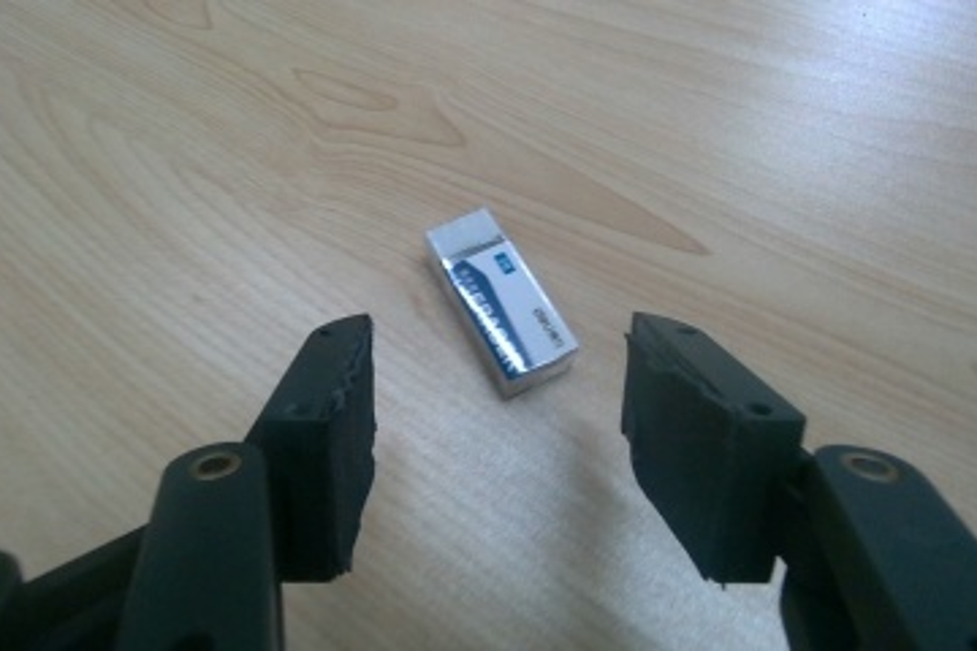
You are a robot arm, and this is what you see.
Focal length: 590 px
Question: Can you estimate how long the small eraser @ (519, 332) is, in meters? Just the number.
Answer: 0.04

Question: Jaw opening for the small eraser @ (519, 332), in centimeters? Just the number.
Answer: 2

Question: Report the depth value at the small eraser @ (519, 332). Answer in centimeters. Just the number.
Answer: 13

